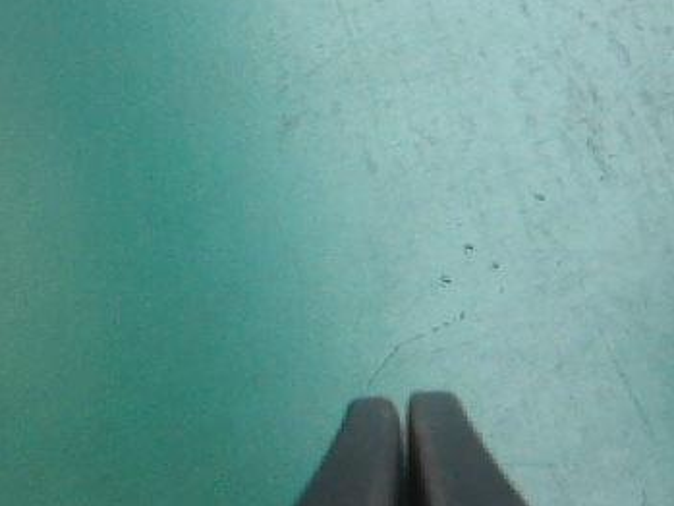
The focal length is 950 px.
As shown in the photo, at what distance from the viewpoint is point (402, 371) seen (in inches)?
11.88

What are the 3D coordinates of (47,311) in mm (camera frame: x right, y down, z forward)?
(-95, 19, 322)

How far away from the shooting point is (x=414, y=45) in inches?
13.44

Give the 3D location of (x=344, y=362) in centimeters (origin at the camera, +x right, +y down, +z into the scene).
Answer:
(0.3, 3.5, 30.5)

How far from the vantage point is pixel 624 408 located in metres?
0.290

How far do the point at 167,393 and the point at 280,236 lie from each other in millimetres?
62

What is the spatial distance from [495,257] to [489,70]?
0.232 feet

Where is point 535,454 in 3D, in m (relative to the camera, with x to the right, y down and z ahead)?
(0.060, 0.061, 0.289)

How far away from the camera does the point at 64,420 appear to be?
309mm

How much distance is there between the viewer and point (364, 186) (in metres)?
0.325

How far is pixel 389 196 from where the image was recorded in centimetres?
32.2

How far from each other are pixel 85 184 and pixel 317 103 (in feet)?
0.279

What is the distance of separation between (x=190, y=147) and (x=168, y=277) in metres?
0.048

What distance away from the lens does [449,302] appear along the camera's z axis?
308 millimetres

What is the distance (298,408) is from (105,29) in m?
0.161

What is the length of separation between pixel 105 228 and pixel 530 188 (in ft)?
0.474

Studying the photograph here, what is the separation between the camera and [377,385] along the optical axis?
11.86 inches

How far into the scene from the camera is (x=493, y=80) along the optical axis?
333mm
